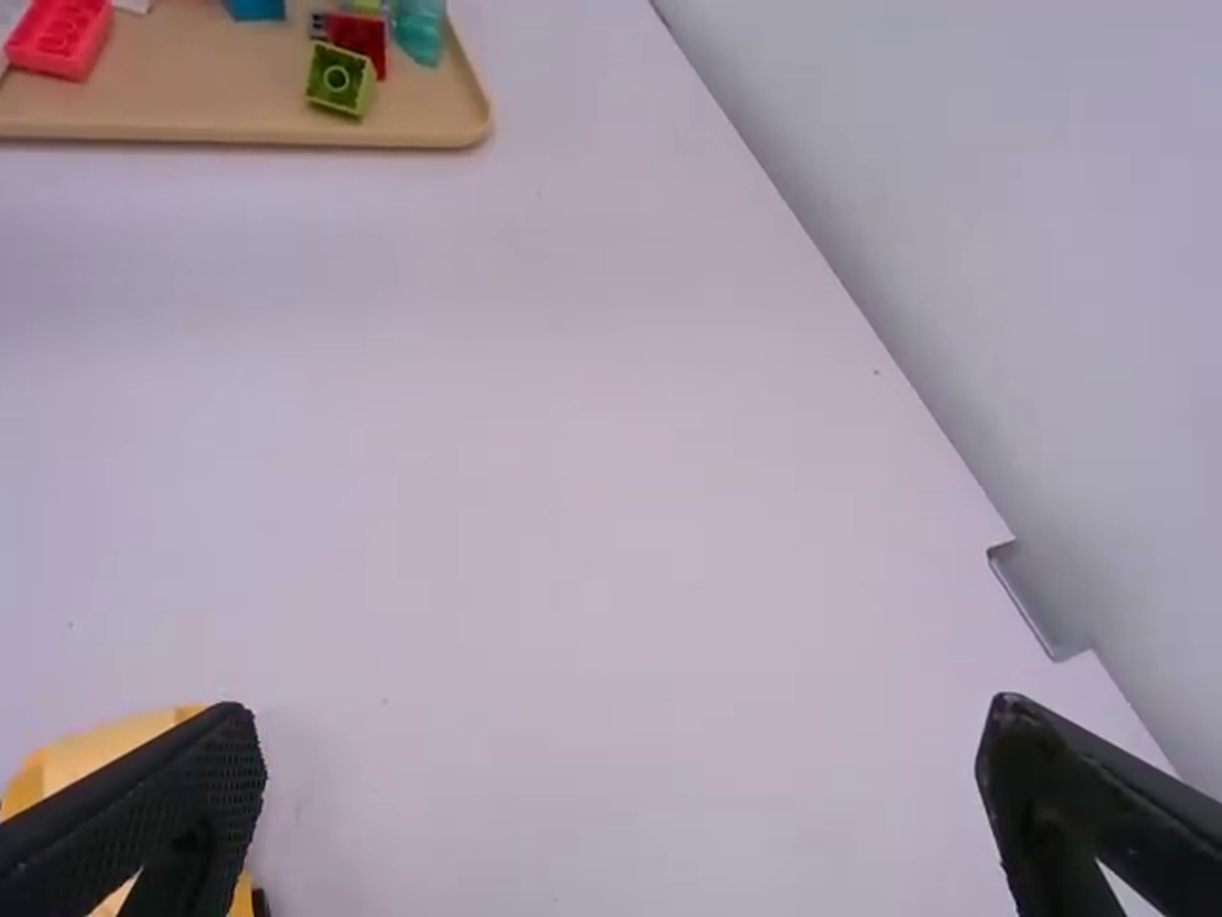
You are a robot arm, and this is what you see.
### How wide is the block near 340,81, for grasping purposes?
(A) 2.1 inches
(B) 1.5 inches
(B) 1.5 inches

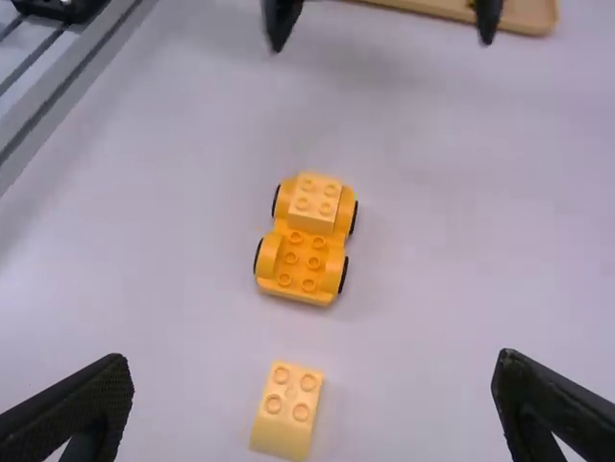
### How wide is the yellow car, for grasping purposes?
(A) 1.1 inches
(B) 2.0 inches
(B) 2.0 inches

